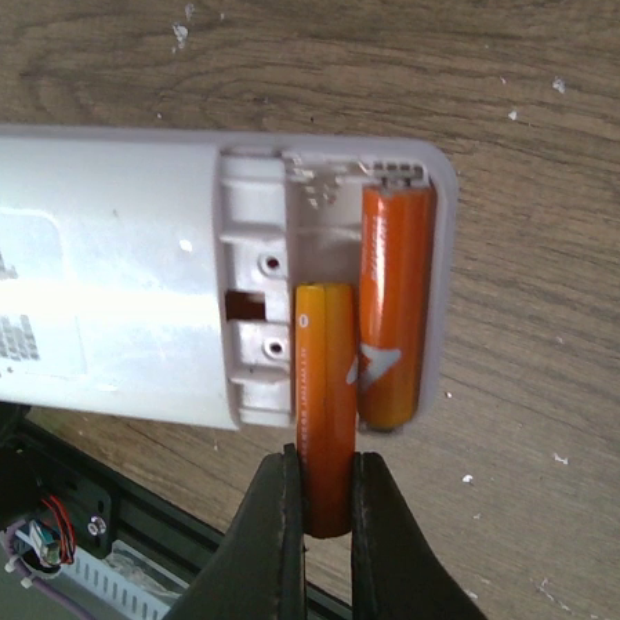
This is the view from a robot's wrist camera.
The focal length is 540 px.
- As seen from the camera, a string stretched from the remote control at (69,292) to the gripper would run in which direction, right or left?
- right
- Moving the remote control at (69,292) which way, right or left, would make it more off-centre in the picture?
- left
